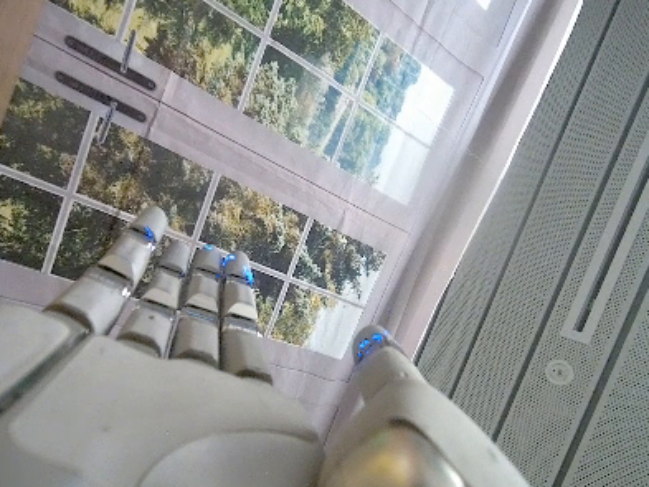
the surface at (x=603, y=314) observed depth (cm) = 128
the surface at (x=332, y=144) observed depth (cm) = 71
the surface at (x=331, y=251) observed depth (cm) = 75
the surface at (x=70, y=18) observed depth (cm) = 47
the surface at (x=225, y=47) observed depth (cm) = 58
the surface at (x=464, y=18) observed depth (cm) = 81
